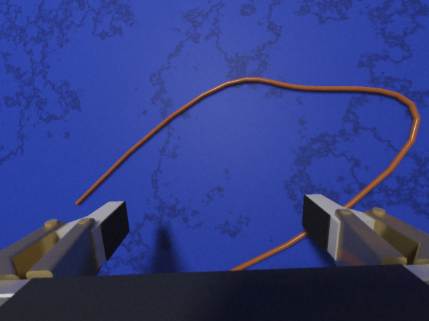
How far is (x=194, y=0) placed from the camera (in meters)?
0.17

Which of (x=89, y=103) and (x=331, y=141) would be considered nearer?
(x=331, y=141)

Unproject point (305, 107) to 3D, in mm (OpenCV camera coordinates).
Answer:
(68, -40, 145)

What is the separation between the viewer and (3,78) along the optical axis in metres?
0.22

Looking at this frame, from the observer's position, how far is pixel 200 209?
15.4 cm

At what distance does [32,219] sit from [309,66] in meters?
0.28

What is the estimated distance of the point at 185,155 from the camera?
16.1cm

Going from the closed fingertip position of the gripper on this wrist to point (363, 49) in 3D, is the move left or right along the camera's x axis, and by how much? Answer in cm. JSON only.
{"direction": "right", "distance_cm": 10.6}

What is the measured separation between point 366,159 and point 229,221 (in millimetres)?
104

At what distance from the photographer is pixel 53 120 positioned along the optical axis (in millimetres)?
195

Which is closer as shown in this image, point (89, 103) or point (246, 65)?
point (246, 65)

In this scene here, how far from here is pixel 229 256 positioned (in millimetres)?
146

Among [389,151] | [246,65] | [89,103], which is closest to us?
[389,151]

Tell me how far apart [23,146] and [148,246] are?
17.0 cm

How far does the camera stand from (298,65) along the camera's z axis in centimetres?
14.9

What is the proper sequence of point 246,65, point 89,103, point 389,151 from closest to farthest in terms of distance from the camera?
point 389,151 < point 246,65 < point 89,103

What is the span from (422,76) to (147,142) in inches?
8.09

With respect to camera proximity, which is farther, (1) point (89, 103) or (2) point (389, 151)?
(1) point (89, 103)

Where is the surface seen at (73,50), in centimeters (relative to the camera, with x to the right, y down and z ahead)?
(-14.4, -11.2, 19.9)

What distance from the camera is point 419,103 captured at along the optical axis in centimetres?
13.0

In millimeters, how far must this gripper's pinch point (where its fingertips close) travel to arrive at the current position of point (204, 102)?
92

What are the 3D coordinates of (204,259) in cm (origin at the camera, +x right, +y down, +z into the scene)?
(-0.7, 7.6, 14.9)

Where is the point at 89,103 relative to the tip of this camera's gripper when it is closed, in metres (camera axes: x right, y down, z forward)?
(-0.121, -0.087, 0.068)

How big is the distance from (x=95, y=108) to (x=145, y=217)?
114 millimetres

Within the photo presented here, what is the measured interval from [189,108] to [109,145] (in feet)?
0.27

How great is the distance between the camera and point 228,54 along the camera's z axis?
16.2 cm
